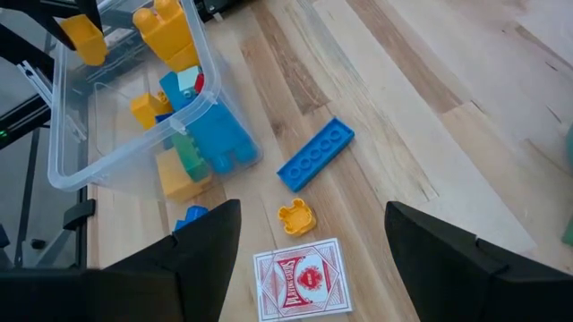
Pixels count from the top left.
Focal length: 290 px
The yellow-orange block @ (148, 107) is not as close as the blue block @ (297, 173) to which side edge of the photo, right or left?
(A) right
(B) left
A
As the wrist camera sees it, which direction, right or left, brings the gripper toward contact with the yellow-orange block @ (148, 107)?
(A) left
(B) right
A
